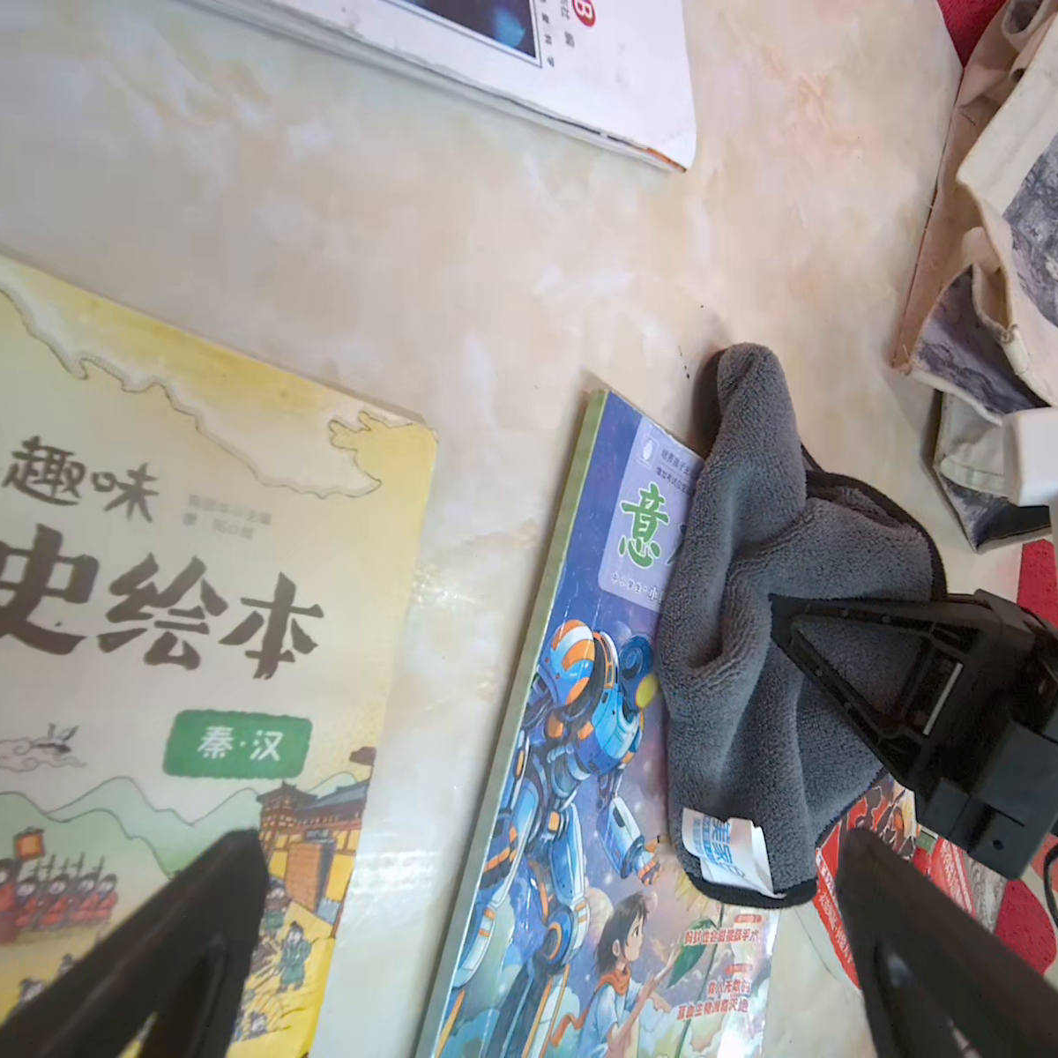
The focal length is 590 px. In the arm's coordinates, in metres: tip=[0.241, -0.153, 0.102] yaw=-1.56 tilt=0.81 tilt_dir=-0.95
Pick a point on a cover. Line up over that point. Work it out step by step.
Cover: pixel (582, 63)
Going straight down, the gripper lands at: (339, 706)
Gap right in the picture ≈ 0.085 m
Gap up in the picture ≈ 0.193 m
Picture right, in the arm's axes = (cos(yaw), sin(yaw)) = (cos(-1.56), sin(-1.56)) = (0.011, -1.000)
Picture up, in the arm's axes = (-sin(yaw), cos(yaw)) = (1.000, 0.011)
Move = gap right × picture right + gap up × picture up = 0.085 × (0.011, -1.000) + 0.193 × (1.000, 0.011) = (0.194, -0.083) m
Goal = tip + move = (0.241, -0.153) + (0.194, -0.083) = (0.435, -0.236) m
Distance to move = √(0.194² + (-0.083)²) = 0.211 m
Lined up to begin with (within 0.02 m)? 0.211 ≥ 0.02, so no
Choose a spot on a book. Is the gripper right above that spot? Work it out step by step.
Book: pixel (593, 960)
Going straight down, the gripper lands at: (339, 706)
Gap right in the picture ≈ 0.099 m
Gap up in the picture ≈ -0.116 m
Picture right, in the arm's axes = (cos(yaw), sin(yaw)) = (cos(-1.56), sin(-1.56)) = (0.011, -1.000)
Picture up, in the arm's axes = (-sin(yaw), cos(yaw)) = (1.000, 0.011)
Move = gap right × picture right + gap up × picture up = 0.099 × (0.011, -1.000) + (-0.116) × (1.000, 0.011) = (-0.115, -0.100) m
Goal = tip + move = (0.241, -0.153) + (-0.115, -0.100) = (0.126, -0.253) m
Distance to move = √((-0.115)² + (-0.100)²) = 0.152 m
Lined up (within 0.02 m)? 0.152 ≥ 0.02, so no
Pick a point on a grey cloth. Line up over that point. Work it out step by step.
Grey cloth: pixel (787, 531)
Going straight down, the gripper lands at: (339, 706)
Gap right in the picture ≈ 0.168 m
Gap up in the picture ≈ 0.040 m
Picture right, in the arm's axes = (cos(yaw), sin(yaw)) = (cos(-1.56), sin(-1.56)) = (0.011, -1.000)
Picture up, in the arm's axes = (-sin(yaw), cos(yaw)) = (1.000, 0.011)
Move = gap right × picture right + gap up × picture up = 0.168 × (0.011, -1.000) + 0.040 × (1.000, 0.011) = (0.042, -0.168) m
Goal = tip + move = (0.241, -0.153) + (0.042, -0.168) = (0.283, -0.321) m
Distance to move = √(0.042² + (-0.168)²) = 0.173 m
Lined up to begin with (within 0.02 m)? 0.173 ≥ 0.02, so no
